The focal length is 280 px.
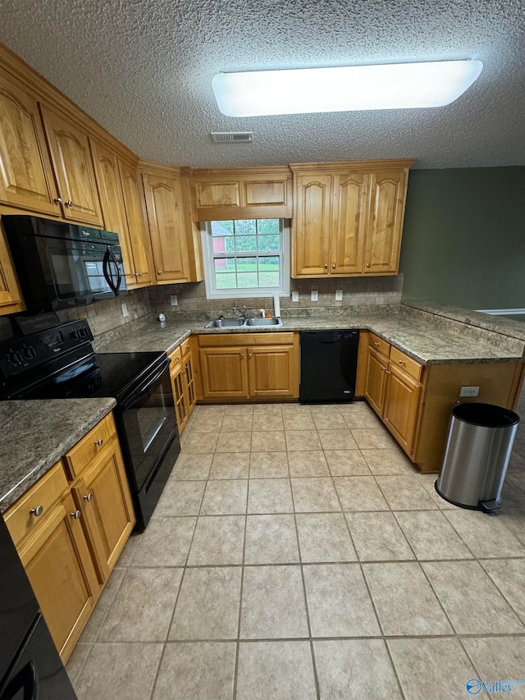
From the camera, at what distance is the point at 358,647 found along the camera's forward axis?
1151 mm

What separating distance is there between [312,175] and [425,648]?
331 centimetres

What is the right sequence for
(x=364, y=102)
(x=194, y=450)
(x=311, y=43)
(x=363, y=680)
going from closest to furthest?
(x=363, y=680), (x=311, y=43), (x=364, y=102), (x=194, y=450)

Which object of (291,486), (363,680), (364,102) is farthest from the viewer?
(291,486)

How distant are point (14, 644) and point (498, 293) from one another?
4.41 meters

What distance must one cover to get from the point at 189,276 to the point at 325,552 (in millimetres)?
2604

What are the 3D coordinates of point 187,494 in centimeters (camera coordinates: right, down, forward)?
(-52, 99, 195)

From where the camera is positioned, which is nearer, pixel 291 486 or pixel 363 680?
pixel 363 680

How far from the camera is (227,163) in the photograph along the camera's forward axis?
2.65 m

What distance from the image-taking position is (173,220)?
2803 millimetres

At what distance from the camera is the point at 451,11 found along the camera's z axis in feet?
3.67

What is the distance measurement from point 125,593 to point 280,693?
0.80m

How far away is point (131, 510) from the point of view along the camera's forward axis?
159cm

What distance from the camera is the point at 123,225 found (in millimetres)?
2342

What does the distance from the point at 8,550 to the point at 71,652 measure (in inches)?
35.4

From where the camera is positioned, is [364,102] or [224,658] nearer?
[224,658]

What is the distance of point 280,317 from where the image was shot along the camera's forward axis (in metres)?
3.31

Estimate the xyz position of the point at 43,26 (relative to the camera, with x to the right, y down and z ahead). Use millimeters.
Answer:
(-860, -1271, 1118)

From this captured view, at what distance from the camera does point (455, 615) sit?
1236 millimetres

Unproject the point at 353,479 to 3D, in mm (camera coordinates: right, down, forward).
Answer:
(647, 925, 2029)

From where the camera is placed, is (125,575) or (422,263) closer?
(125,575)

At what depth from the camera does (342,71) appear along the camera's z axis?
55.5 inches

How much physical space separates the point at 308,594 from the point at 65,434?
1.30 meters
